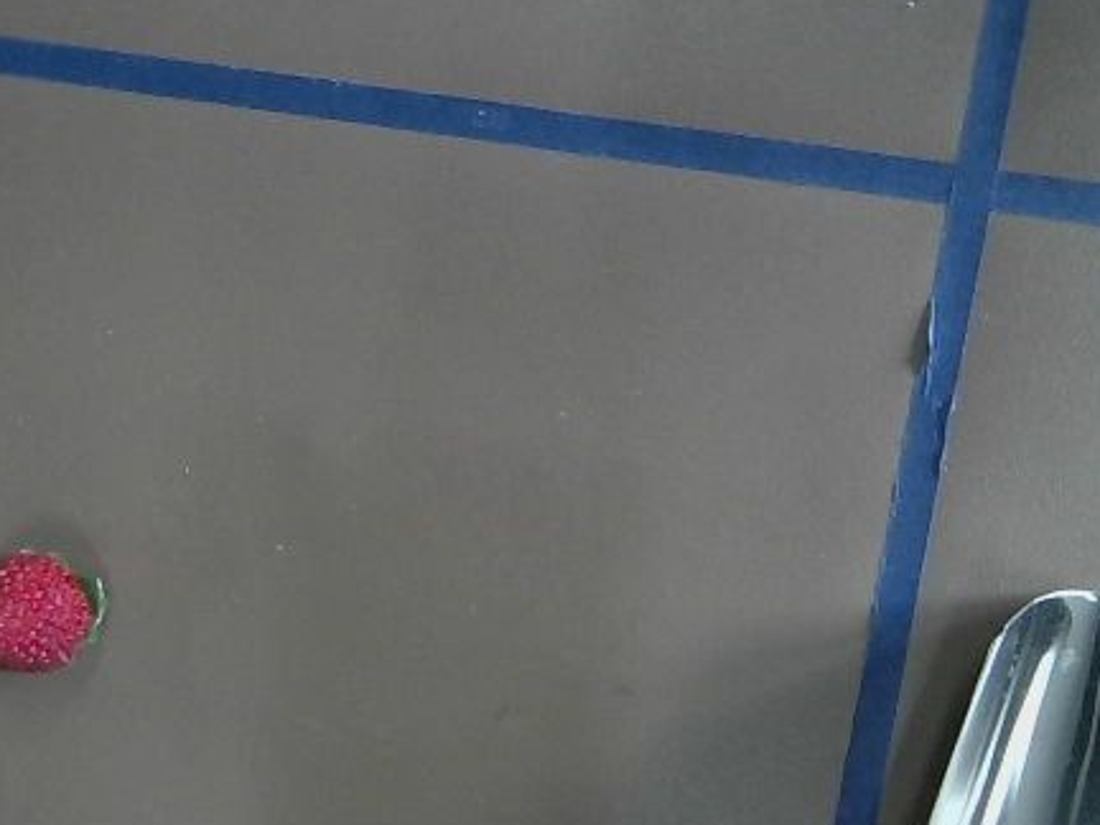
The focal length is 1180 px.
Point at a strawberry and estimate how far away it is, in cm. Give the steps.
Position in the image: (29, 609)
Edge pixels: (3, 667), (57, 558)
Apparent size = √((57 - 3)² + (667 - 558)²) = 122 px
Real size ≈ 3.0 cm
Depth = focal length · real size / apparent size = 1180 · 3.0 / 122 = 29.0 cm
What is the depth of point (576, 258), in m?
0.298
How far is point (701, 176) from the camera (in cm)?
29.4
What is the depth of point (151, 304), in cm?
31.1
